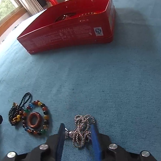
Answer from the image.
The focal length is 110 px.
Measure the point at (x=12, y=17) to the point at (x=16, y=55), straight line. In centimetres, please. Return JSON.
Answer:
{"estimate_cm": 174.1}
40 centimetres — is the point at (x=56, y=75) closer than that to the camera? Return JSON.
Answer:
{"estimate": true}
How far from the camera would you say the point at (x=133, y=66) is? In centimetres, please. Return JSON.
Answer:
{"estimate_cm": 16.2}
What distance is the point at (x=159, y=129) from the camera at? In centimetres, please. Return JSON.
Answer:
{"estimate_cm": 10.0}
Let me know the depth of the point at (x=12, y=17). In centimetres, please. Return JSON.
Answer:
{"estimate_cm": 140.0}
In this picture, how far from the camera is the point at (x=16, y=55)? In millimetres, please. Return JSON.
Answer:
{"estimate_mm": 346}
